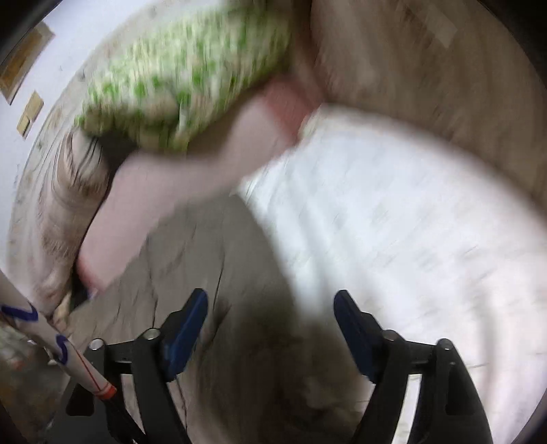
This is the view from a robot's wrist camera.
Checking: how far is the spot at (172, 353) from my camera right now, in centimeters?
about 6.4 centimeters

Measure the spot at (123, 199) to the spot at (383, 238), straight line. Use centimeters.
about 52.8 centimeters

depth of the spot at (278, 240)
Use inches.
about 11.3 inches

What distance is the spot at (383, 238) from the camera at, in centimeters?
about 20.9 centimeters

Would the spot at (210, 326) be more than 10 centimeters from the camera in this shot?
yep

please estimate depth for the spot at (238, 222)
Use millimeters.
about 215 millimeters

